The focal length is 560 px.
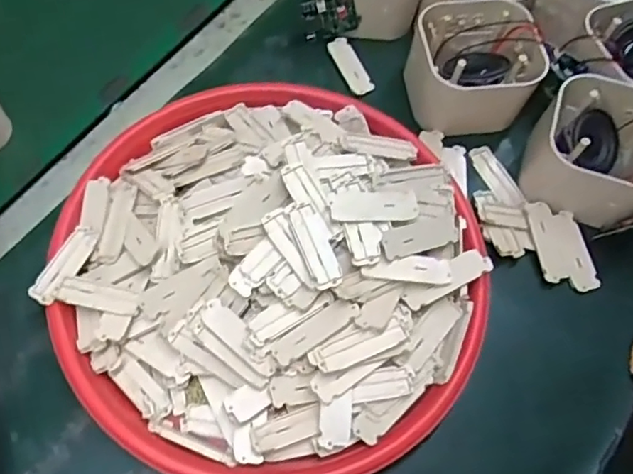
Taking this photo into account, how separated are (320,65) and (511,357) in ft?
0.94

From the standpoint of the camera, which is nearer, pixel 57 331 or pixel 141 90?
pixel 57 331

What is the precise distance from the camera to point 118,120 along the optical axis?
46.3cm

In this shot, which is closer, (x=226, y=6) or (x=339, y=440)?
(x=339, y=440)

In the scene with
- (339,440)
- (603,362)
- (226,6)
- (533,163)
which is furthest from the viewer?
(226,6)

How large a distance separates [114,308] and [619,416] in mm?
339

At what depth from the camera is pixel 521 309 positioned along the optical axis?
41.9cm

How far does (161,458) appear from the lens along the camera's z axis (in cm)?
32.1

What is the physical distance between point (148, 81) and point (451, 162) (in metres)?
0.27

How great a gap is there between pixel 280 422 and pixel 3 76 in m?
0.39

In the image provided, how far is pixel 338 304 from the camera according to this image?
14.14 inches

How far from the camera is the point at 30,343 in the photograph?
1.210 ft

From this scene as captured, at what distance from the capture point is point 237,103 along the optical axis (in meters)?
0.44

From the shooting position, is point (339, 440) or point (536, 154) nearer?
point (339, 440)

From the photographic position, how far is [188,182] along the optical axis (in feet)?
1.29

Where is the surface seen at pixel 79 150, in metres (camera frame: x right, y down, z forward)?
(-0.196, -0.071, 0.443)

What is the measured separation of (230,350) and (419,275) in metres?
0.13

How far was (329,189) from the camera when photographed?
379mm

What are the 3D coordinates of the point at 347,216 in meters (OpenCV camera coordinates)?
(0.019, -0.013, 0.368)

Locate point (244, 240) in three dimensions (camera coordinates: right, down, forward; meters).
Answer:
(-0.049, 0.002, 0.367)

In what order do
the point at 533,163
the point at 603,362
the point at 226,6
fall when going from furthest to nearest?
the point at 226,6
the point at 533,163
the point at 603,362

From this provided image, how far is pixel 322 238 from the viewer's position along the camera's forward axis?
0.36 meters

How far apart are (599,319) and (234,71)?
34.8 cm
